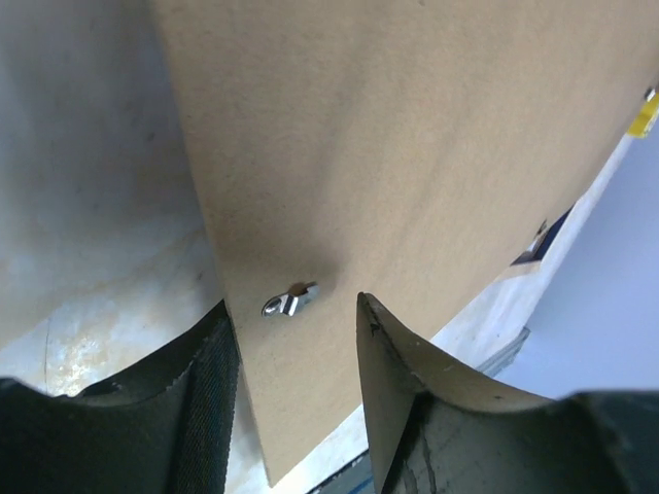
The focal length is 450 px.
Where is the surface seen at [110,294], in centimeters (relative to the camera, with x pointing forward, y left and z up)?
(13.4, 6.8, -1.5)

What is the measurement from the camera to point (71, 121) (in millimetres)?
102

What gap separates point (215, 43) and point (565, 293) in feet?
2.739

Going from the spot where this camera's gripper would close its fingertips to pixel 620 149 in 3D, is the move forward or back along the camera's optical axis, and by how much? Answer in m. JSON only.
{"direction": "forward", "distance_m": 0.490}

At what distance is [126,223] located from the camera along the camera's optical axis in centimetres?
12.7

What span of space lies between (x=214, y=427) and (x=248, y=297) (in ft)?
0.225

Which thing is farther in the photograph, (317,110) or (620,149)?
(620,149)

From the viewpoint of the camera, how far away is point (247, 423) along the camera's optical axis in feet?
0.785

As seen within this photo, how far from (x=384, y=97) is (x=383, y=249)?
8.2 centimetres

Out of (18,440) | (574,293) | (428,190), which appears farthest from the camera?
(574,293)

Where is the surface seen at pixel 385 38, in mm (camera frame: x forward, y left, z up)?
(143, -18, 66)

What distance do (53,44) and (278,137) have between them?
6.1 centimetres

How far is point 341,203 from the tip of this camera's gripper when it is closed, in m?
0.045

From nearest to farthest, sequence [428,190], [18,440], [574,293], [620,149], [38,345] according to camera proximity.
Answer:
[18,440], [38,345], [428,190], [620,149], [574,293]

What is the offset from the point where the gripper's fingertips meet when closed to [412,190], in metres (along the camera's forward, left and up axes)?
(0.061, -0.048, 0.045)

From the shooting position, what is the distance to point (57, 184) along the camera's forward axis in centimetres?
10.7

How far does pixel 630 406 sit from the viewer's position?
35 millimetres

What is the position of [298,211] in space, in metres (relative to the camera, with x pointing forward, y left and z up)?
(0.156, 0.011, 0.012)

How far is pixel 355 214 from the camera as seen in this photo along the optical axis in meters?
0.184

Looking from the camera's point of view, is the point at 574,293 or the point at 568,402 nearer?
the point at 568,402

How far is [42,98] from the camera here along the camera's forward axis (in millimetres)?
96

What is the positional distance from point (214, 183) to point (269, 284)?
0.169 feet

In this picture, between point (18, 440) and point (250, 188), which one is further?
point (250, 188)

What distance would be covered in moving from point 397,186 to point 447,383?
0.430 ft

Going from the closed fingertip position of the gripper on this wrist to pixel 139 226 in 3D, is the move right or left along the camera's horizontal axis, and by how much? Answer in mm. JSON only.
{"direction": "left", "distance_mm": 48}

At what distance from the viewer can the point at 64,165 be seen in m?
0.106

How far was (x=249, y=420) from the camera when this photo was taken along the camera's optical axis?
239 mm
